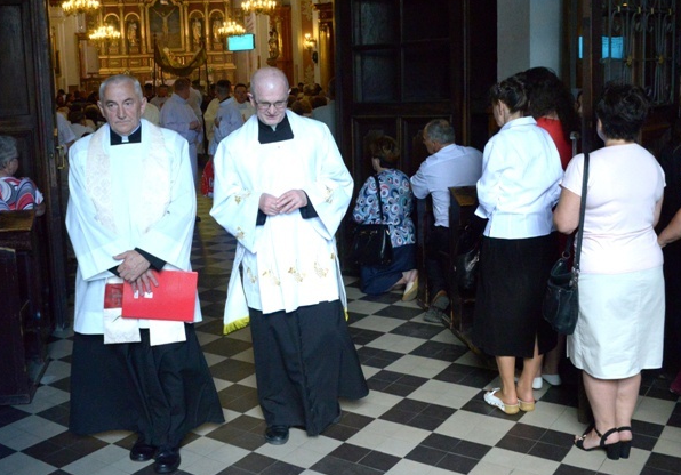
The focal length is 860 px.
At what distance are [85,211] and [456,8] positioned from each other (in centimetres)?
366

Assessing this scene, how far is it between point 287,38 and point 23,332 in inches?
843

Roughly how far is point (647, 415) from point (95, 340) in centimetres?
264

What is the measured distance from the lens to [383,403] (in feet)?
14.6

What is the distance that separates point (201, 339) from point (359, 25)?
2.99 m

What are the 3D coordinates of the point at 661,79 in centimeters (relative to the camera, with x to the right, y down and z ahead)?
(192, -95, 515)

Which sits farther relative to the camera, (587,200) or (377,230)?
(377,230)

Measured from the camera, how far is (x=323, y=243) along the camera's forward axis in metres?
4.02

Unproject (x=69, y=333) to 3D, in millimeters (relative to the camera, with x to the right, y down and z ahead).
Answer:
(-1845, 656, 5859)

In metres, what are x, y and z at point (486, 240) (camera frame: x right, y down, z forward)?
(0.70, 0.01, 4.12)

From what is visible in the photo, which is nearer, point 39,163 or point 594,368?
point 594,368

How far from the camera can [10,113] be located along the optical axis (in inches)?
229

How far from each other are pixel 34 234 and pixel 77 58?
2221 cm

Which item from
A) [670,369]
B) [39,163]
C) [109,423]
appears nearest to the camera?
[109,423]

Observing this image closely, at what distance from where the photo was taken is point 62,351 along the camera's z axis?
552cm

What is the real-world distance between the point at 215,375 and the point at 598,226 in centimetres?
249

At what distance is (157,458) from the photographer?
379 centimetres

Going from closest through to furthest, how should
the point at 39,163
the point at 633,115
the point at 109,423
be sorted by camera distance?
the point at 633,115 < the point at 109,423 < the point at 39,163

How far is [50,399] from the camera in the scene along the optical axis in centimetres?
467

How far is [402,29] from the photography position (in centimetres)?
688

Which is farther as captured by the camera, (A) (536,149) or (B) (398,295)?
(B) (398,295)

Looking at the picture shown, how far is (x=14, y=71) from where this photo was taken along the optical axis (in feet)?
19.2

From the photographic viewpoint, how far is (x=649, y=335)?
3.57m
